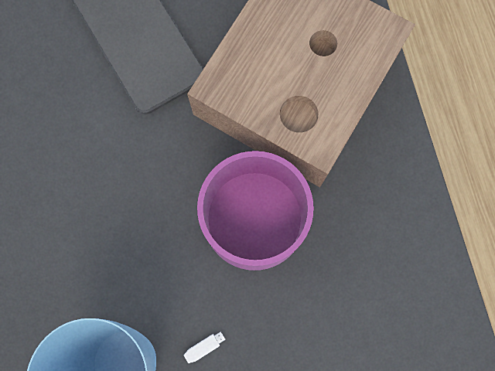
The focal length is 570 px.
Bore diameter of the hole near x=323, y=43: 1.0 inches
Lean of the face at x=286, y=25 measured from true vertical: 90°
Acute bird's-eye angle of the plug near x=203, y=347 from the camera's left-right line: 32°
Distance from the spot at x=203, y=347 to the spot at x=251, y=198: 5.6 inches
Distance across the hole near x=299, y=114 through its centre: 1.3 inches
